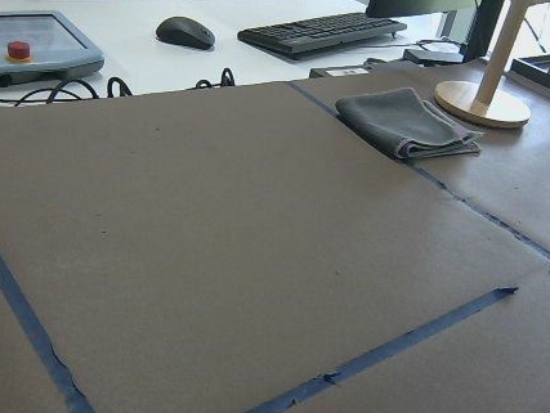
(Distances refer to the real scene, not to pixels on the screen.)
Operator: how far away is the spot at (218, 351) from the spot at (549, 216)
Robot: around 37.8 cm
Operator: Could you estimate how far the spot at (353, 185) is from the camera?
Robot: around 55.5 cm
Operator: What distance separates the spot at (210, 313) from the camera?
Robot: around 37.6 cm
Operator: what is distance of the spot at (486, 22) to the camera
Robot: around 108.4 cm
